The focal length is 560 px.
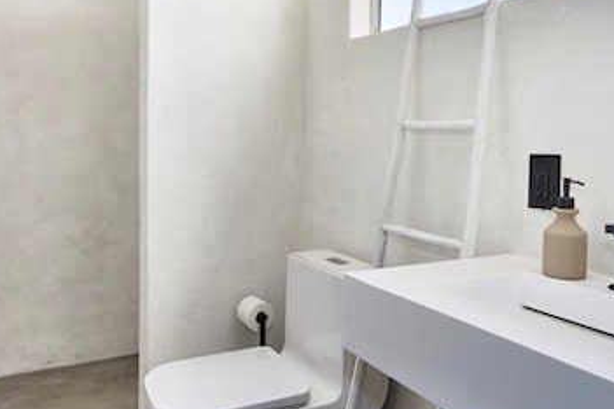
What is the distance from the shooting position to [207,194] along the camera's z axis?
218 centimetres

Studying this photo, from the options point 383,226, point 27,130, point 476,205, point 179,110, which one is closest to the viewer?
point 476,205

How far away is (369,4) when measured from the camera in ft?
6.72

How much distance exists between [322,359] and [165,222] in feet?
2.52

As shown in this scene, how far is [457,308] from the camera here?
3.39 feet

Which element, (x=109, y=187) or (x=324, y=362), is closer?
(x=324, y=362)

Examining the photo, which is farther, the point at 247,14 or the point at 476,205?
the point at 247,14

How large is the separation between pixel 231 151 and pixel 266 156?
16 cm

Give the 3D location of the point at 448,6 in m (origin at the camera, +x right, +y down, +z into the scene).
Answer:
(0.45, -0.64, 1.76)

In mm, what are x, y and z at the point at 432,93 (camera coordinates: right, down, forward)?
(385, -346, 1719)

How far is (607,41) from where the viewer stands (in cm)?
127

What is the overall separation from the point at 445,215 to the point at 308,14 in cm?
107

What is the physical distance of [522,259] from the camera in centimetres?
142

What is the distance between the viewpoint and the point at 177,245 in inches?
84.1

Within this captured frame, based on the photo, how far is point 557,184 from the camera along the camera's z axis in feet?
4.54

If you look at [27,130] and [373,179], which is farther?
[27,130]

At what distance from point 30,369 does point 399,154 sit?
2.20 meters

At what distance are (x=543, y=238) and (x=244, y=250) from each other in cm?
125

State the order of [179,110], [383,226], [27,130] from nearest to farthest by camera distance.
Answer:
1. [383,226]
2. [179,110]
3. [27,130]

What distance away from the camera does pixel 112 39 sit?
280 cm

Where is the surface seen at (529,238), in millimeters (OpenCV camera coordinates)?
(560, 82, 1465)

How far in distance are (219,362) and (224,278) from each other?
446 millimetres

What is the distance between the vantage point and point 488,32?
1.45 meters
